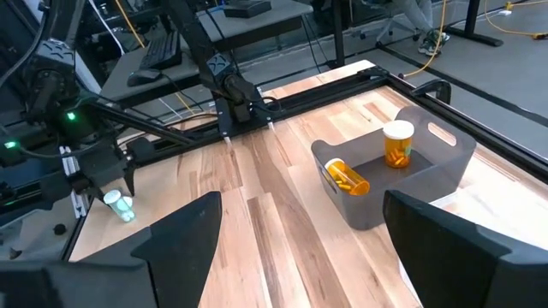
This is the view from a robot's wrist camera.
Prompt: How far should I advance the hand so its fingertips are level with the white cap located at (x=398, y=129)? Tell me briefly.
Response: Around 330 millimetres forward.

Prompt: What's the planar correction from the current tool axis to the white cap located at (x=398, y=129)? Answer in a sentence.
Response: Move 177 millimetres to the right and 63 millimetres down.

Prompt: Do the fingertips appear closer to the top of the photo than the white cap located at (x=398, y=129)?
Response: No.

